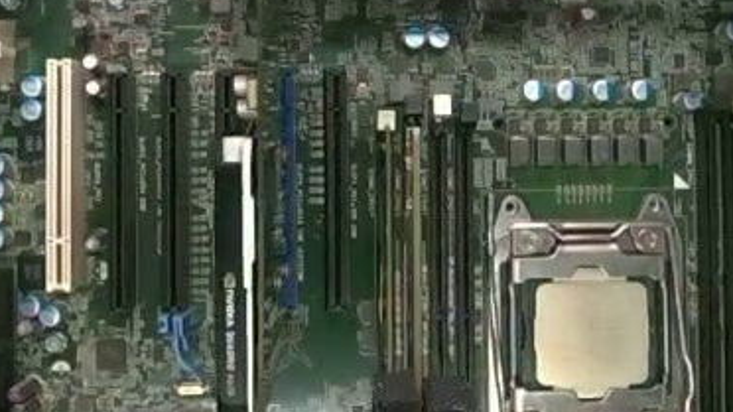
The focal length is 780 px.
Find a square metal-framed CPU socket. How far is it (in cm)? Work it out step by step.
Pixel: (594, 365)
Edges: (499, 319), (684, 319)
Span in the image = 684 - 499 = 185 px
Real span ≈ 7.1 cm
Distance = focal length × real span / span in the image = 780 × 7.1 / 185 = 29.9 cm
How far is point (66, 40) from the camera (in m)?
0.300
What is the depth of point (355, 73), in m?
0.303
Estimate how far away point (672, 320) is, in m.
0.299
